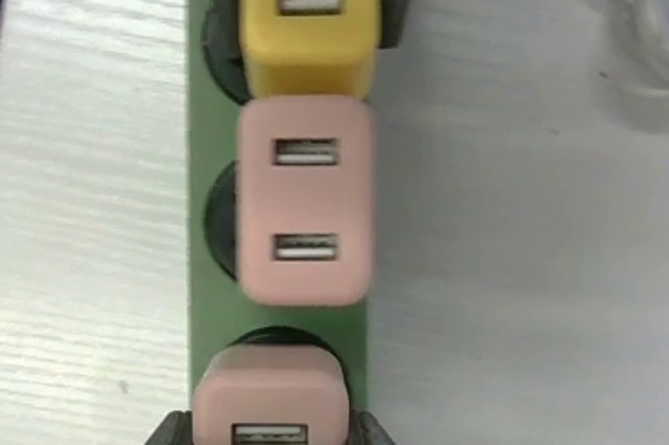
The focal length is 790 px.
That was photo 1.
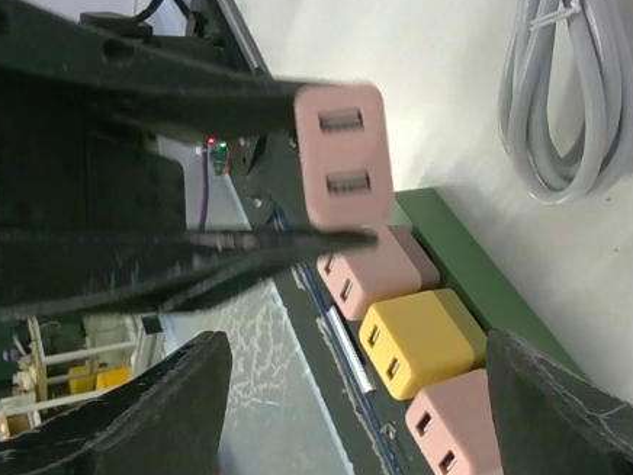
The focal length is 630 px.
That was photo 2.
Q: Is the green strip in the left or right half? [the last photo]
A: right
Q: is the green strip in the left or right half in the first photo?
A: left
